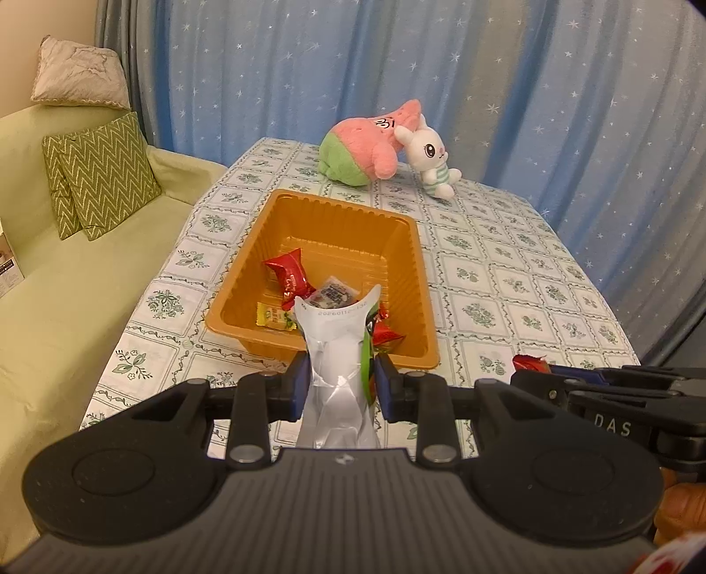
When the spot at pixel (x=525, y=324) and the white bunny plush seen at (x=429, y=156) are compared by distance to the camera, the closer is the spot at pixel (x=525, y=324).
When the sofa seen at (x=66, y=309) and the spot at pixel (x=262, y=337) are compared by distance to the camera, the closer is the spot at pixel (x=262, y=337).
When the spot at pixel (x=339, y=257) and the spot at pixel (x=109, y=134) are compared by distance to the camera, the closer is the spot at pixel (x=339, y=257).
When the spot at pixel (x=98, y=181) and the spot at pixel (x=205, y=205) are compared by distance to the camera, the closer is the spot at pixel (x=205, y=205).
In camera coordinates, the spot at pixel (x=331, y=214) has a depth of 47.5 cm.
